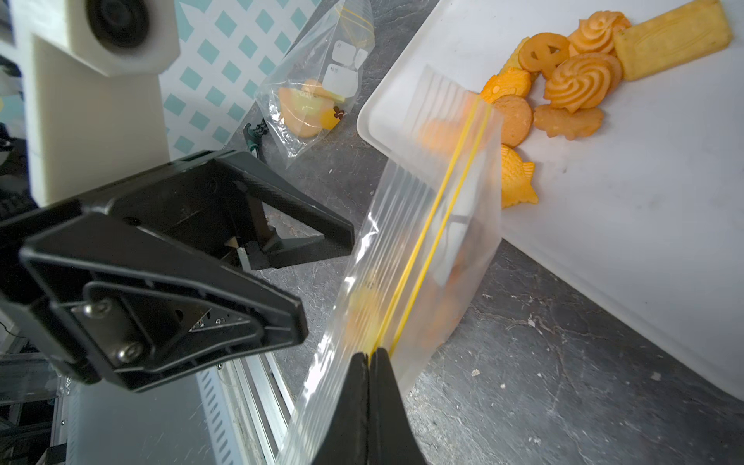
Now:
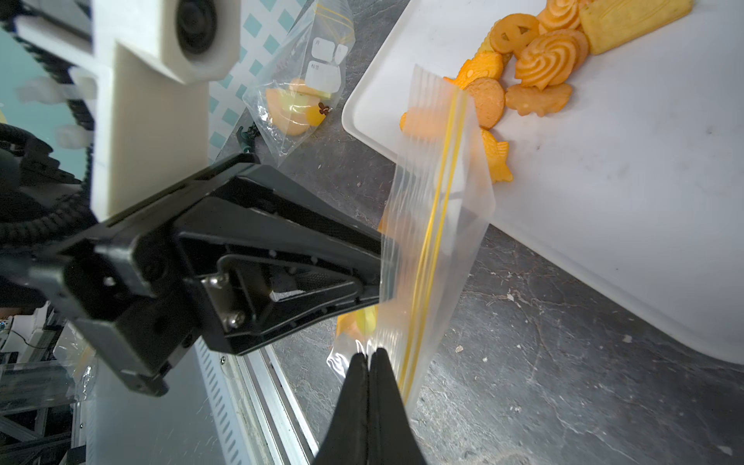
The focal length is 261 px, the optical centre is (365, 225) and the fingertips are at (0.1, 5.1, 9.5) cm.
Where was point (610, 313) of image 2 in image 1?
[638, 347]
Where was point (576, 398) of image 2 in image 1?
[600, 434]
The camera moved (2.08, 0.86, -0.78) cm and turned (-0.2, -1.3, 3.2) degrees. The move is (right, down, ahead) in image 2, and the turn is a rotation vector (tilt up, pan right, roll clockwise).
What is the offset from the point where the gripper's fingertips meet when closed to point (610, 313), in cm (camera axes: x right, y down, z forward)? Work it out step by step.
In image 1: (638, 347)
Lens distortion: small
Corrected for the turn = (638, 347) rotated by (0.2, 1.3, -3.2) degrees = (657, 333)
Parallax in x = 657 - 610 = 47 px
Pixels from centre = 657 - 365 = 292 px
Depth = (focal length * move right - pixels from centre * move ahead) / parallax = (261 * 2.08 - 292 * (-0.78)) / 47 = (542.88 - (-227.76)) / 47 = 770.64 / 47 = 16.4 cm
Right of the camera ~ 15.5 cm
Down from the camera ~ 5.2 cm
Offset = (right, down, depth) - fingertips = (15.5, 5.2, 16.4) - (0.1, 5.1, 9.5) = (15.4, 0.1, 6.9) cm
Would closing now pinch that exact spot? no
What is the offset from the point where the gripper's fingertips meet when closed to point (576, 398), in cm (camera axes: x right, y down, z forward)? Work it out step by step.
In image 1: (600, 434)
Lens distortion: small
Corrected for the turn = (600, 434) rotated by (0.2, 1.3, -3.2) degrees = (622, 423)
Parallax in x = 622 - 576 = 46 px
Pixels from centre = 622 - 365 = 257 px
Depth = (focal length * move right - pixels from centre * move ahead) / parallax = (261 * 2.08 - 257 * (-0.78)) / 46 = (542.88 - (-200.46)) / 46 = 743.34 / 46 = 16.2 cm
Right of the camera ~ 13.1 cm
Down from the camera ~ 10.1 cm
Offset = (right, down, depth) - fingertips = (13.1, 10.1, 16.2) - (0.1, 5.1, 9.5) = (13.0, 5.0, 6.7) cm
Would closing now pinch that exact spot? no
